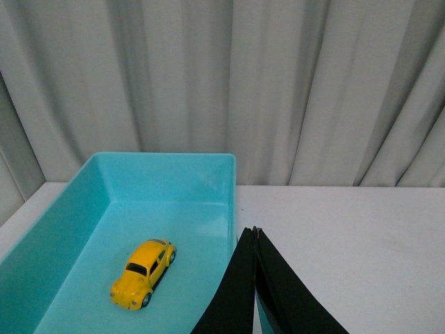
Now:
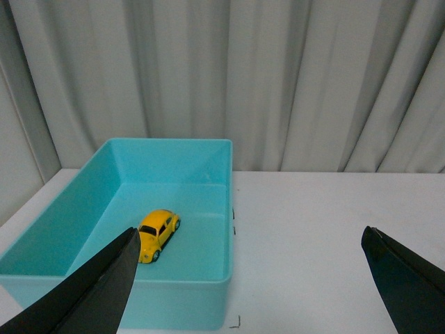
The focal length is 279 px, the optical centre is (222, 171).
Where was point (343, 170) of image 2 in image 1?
[359, 184]
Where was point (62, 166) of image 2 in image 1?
[46, 179]
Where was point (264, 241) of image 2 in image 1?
hidden
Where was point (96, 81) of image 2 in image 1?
[80, 86]
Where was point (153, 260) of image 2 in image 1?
[143, 306]
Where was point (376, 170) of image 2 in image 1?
[396, 184]
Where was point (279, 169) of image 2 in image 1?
[287, 183]
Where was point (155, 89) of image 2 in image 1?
[147, 95]
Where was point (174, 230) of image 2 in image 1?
[168, 264]
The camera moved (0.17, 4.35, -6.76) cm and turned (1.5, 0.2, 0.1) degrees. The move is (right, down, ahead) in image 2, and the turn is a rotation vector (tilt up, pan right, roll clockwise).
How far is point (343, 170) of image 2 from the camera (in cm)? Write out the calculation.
Same point in image 1: (359, 184)
Lens distortion: small
Without the rotation = (359, 184) rotated by (-1.5, -0.2, -0.1) degrees = (358, 191)
Disparity in y = 191 - 170 = 21 px
Pixels from centre = 191 - 171 = 20 px
Depth = (focal length × move down - pixels from centre × move ahead) / disparity = (279 × 4.35 - 20 × (-6.76)) / 21 = (1213.65 - (-135.2)) / 21 = 1348.85 / 21 = 64.2 cm
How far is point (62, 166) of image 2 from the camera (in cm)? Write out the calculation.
Same point in image 1: (46, 179)
Lens distortion: small
Without the rotation = (46, 179) rotated by (-1.5, -0.2, -0.1) degrees = (44, 187)
Disparity in y = 187 - 166 = 21 px
Pixels from centre = 187 - 171 = 16 px
Depth = (focal length × move down - pixels from centre × move ahead) / disparity = (279 × 4.35 - 16 × (-6.76)) / 21 = (1213.65 - (-108.16)) / 21 = 1321.81 / 21 = 62.9 cm
